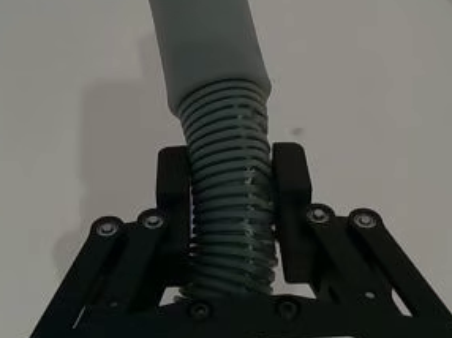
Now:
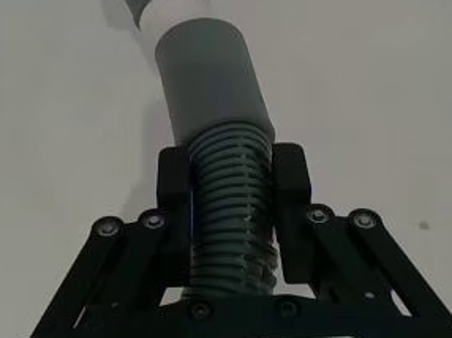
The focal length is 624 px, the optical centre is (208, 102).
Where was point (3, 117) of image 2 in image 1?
out of view
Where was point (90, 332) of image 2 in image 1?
on the gripper
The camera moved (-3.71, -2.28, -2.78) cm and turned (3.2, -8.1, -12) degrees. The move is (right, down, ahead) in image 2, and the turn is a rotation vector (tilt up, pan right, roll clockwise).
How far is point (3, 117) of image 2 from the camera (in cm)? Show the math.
In image 1: out of view, so can't triangulate
Estimated depth ≈ 28.5 cm
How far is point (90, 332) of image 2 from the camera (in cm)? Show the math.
In image 1: it moves with the camera, so can't triangulate
Estimated depth ≈ 11.7 cm
